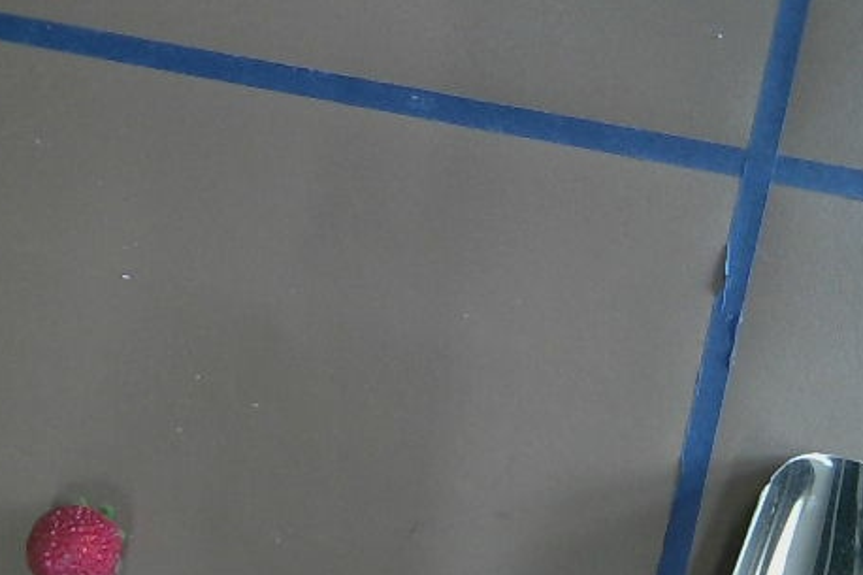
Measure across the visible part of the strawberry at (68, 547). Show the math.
Physical size ≈ 3.0 cm
Opposite edges: (31, 535), (117, 564)
Apparent size = sqrt((117 - 31)^2 + (564 - 535)^2) = 91 px
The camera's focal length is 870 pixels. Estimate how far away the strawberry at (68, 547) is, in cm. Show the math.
Distance = focal length * physical size / apparent size = 870 * 3.0 / 91 = 28.7 cm
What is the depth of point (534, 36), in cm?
30.7
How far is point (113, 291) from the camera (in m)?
0.32
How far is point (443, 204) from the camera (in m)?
0.31
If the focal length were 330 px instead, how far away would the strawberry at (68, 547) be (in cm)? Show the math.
Distance = focal length * physical size / apparent size = 330 * 3.0 / 91 = 10.9 cm
